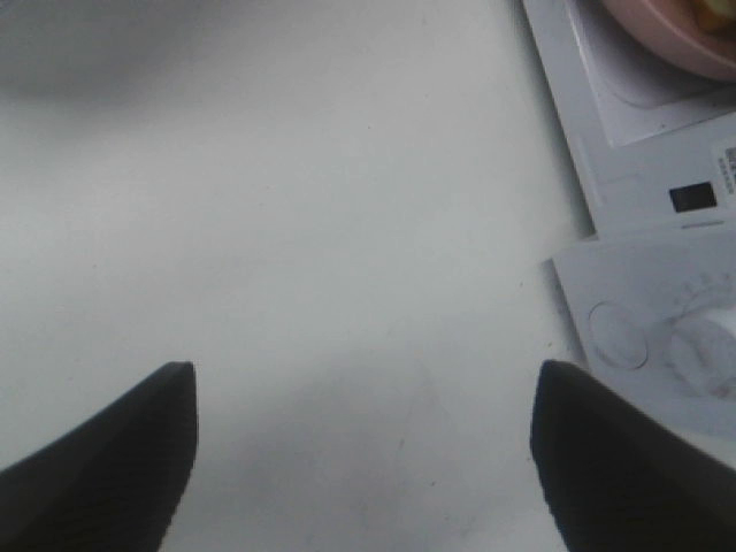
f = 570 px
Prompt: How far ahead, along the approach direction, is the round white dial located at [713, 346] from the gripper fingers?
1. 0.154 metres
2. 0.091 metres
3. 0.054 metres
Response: 2

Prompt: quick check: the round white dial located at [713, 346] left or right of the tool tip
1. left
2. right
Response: 2

